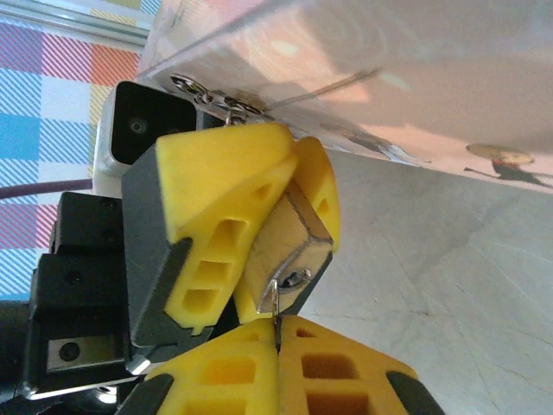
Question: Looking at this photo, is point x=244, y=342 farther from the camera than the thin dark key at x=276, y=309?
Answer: no

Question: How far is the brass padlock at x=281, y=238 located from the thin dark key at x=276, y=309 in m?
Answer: It's about 0.023 meters.

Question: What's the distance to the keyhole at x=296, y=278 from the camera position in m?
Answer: 0.094 meters, roughly.

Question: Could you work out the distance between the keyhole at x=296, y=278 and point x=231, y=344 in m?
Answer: About 0.027 meters apart.

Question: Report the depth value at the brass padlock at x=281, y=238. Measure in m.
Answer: I'd estimate 0.089 meters.

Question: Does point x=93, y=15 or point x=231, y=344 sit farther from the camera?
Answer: My answer is point x=93, y=15.

